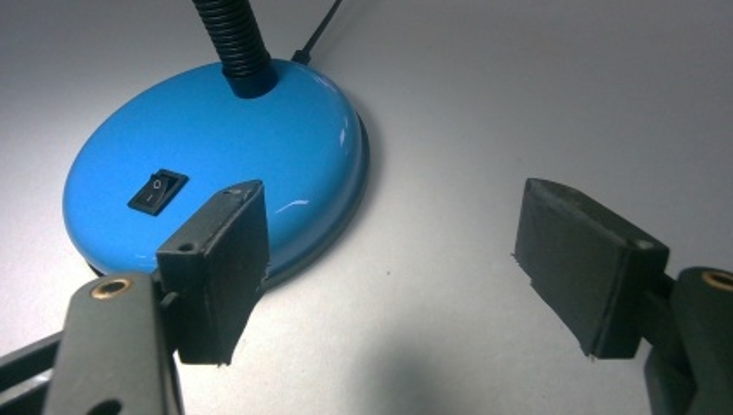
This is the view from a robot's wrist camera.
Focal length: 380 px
ok so the spot at column 267, row 168 and the spot at column 574, row 301, which one is further away from the camera in this shot
Answer in JSON. -> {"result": "spot at column 267, row 168"}
Which is nearer to us in this shot, the spot at column 426, row 23 or the spot at column 545, row 369? Answer in JSON. -> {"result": "spot at column 545, row 369"}
How much distance separates the camera from the spot at column 382, row 33? Give it in centimeters. Answer in JSON. -> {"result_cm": 25.7}
What depth does the camera see the spot at column 526, row 104 at? Give it in centimeters. Answer in JSON. -> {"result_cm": 20.1}
Work out how far the spot at column 547, row 277 is from the camera's viewpoint. Give it in centimeters. Answer in JSON. -> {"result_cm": 8.9}
